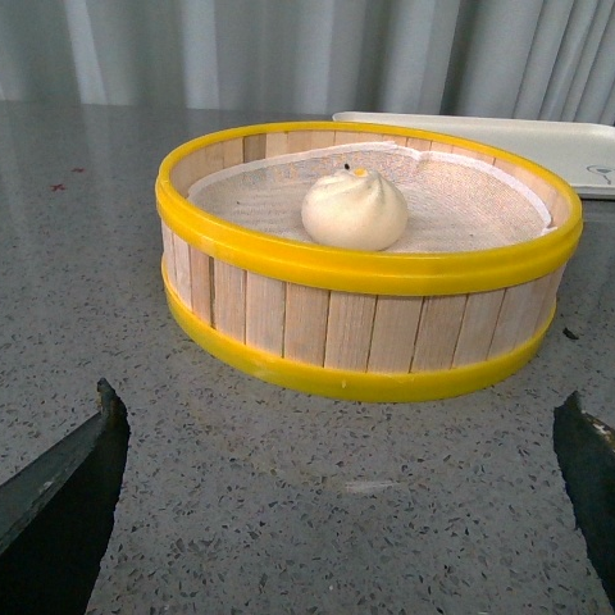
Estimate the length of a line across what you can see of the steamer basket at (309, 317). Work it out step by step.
Physical size ≈ 17.8 cm
Edge pixels: (164, 245), (560, 278)
Size in pixels = √((560 - 164)² + (278 - 245)²) = 397 px
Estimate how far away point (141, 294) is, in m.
0.280
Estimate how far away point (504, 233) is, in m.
0.302
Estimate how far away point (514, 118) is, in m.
0.723
